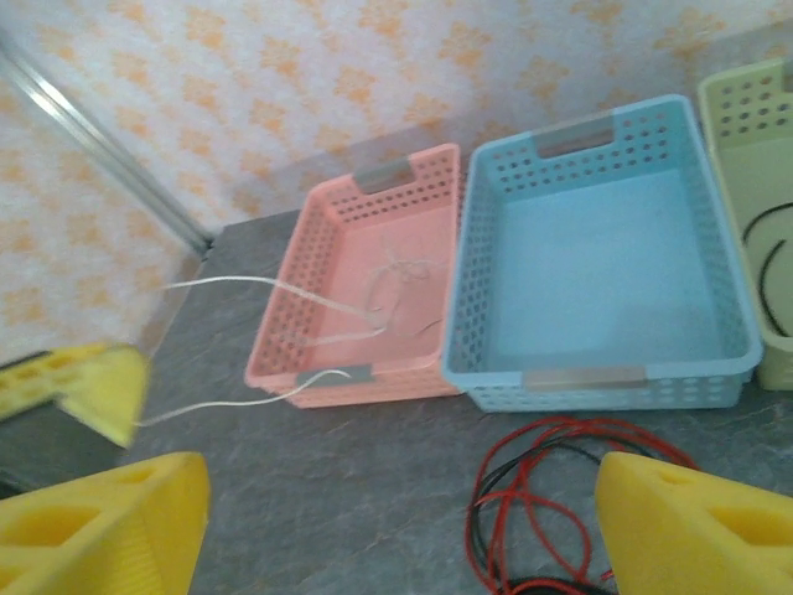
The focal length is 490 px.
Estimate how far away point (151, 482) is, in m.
0.077
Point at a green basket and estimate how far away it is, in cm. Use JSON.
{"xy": [745, 102], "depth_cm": 44.7}
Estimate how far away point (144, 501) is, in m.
0.072
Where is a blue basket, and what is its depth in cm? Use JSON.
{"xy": [601, 296], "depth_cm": 44.8}
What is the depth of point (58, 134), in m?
0.703
